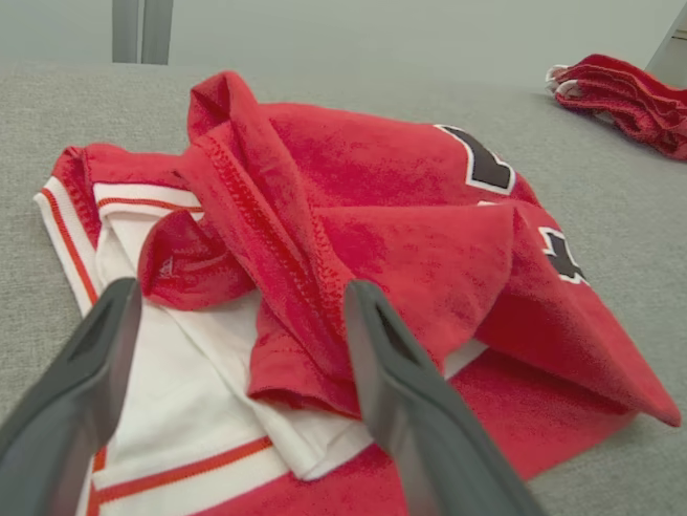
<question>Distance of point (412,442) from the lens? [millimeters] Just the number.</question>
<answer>77</answer>
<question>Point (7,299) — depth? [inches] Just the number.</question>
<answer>6.5</answer>
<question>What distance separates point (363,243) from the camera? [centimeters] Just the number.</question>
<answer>15.9</answer>
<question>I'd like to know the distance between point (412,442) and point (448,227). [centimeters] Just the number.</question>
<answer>9.2</answer>
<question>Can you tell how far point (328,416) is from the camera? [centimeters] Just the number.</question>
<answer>16.0</answer>
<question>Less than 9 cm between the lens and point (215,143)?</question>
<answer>no</answer>
